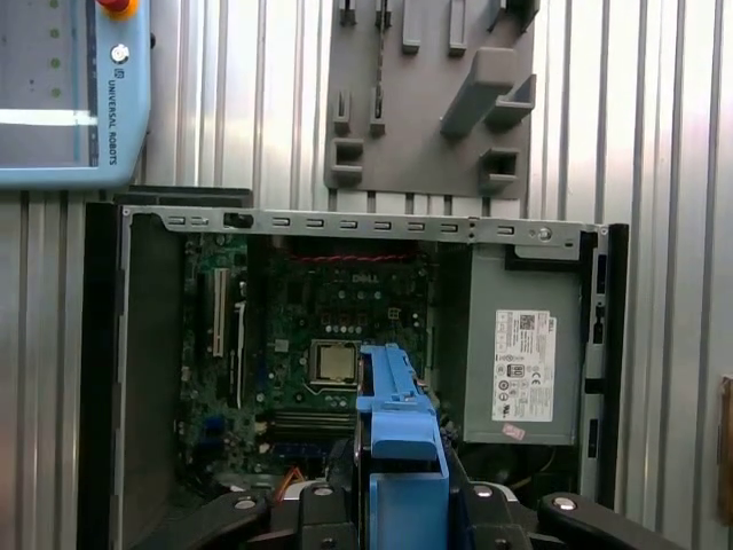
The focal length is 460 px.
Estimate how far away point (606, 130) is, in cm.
47.0
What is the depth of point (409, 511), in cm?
12.4
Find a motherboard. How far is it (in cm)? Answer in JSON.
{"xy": [326, 334], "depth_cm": 45.2}
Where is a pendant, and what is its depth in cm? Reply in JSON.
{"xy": [63, 91], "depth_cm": 42.7}
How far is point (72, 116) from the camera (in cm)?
42.7
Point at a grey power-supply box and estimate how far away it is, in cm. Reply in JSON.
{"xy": [521, 350], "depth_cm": 31.4}
